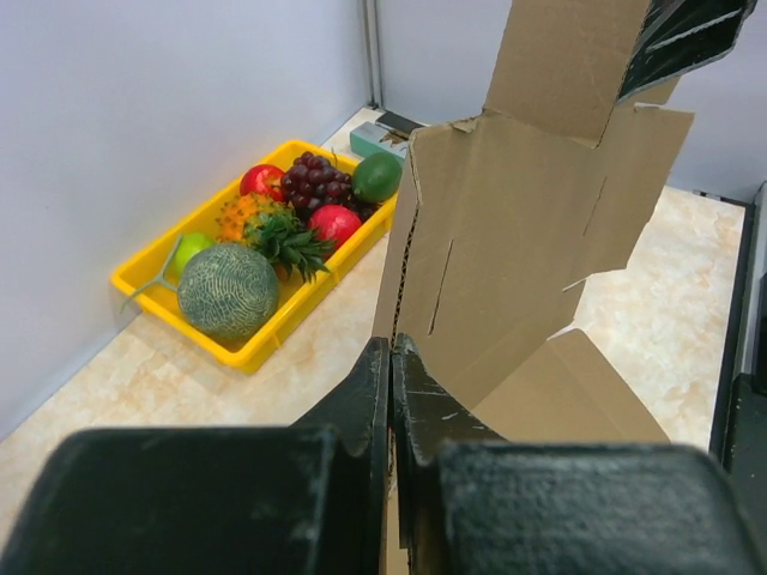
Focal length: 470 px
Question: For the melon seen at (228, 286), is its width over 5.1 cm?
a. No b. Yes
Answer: b

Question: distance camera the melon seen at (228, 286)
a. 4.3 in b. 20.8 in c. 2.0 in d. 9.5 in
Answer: b

